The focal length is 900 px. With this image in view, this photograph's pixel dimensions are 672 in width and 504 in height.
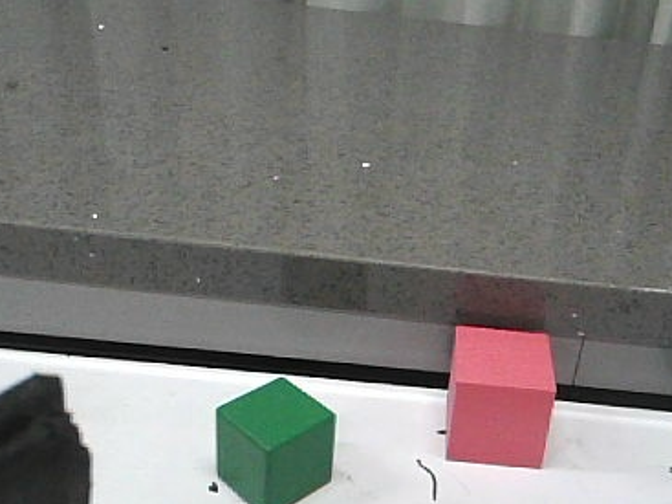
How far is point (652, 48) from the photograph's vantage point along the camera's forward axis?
3.500 feet

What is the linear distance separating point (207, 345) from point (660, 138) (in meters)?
0.445

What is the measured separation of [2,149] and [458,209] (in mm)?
333

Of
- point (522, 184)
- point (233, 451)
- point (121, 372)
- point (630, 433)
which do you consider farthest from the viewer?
point (522, 184)

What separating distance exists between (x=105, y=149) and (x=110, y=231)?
0.131 m

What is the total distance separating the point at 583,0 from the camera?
108.5 cm

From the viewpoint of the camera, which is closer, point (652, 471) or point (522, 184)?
point (652, 471)

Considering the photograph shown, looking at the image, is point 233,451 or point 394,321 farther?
point 394,321

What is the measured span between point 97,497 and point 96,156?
268mm

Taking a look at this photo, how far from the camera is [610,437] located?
1.855 feet

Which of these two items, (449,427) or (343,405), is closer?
(449,427)

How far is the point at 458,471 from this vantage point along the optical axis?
0.533 metres

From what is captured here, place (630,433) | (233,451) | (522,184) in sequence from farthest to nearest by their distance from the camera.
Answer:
(522,184) → (630,433) → (233,451)

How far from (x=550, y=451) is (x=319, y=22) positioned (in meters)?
0.662

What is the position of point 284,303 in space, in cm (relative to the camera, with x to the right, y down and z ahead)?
(-3.3, 3.3, 59.1)

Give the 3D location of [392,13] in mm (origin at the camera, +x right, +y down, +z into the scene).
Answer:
(73, -303, 1144)

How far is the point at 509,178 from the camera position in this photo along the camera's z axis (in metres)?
0.688

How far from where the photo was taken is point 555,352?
0.580m

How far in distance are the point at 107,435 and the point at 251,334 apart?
111mm

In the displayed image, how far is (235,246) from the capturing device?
1.878 feet

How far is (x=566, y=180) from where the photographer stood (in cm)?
69.0

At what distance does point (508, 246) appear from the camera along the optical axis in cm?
58.7

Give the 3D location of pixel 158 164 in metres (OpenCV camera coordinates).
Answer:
(-0.129, -0.064, 0.674)
